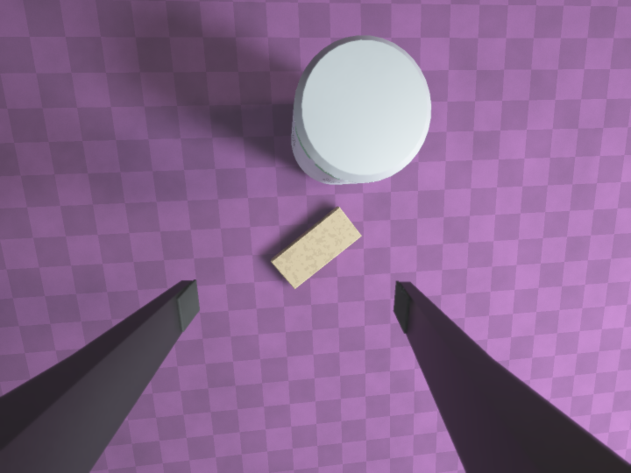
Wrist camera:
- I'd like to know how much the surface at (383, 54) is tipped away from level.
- 0°.
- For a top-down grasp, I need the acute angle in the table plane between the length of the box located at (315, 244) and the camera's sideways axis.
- 38°.
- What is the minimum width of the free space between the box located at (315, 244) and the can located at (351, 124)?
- 1.9 cm.
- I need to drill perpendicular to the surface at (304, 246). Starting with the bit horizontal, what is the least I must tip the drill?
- 90°.
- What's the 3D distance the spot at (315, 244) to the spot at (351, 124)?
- 12.8 cm.
